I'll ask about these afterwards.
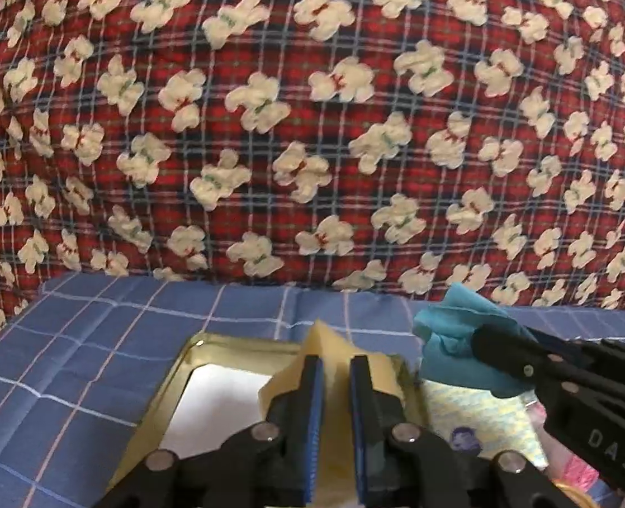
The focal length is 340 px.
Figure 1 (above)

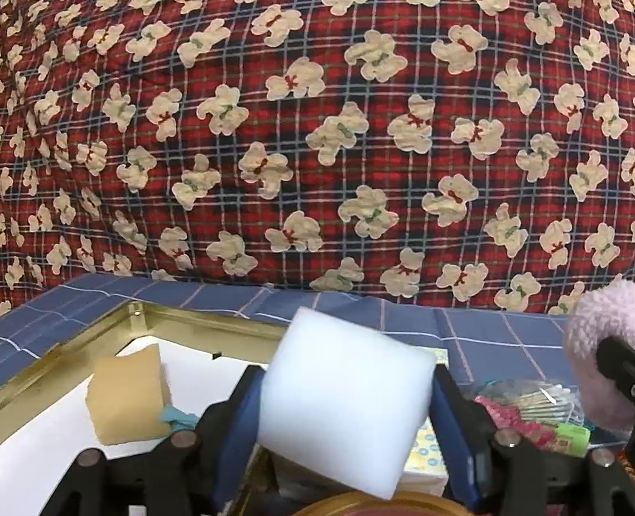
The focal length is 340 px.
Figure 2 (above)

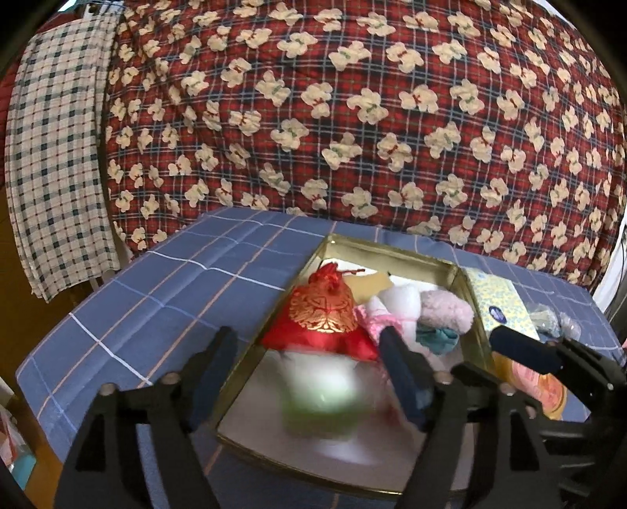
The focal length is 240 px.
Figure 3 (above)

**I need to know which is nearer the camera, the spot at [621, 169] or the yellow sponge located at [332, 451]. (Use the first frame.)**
The yellow sponge located at [332, 451]

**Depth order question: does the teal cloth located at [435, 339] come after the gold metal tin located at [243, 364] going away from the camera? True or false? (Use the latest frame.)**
True

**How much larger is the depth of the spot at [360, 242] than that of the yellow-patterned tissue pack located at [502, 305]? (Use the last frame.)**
4.8 inches

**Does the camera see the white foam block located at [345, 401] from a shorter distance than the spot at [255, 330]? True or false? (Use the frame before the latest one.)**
True

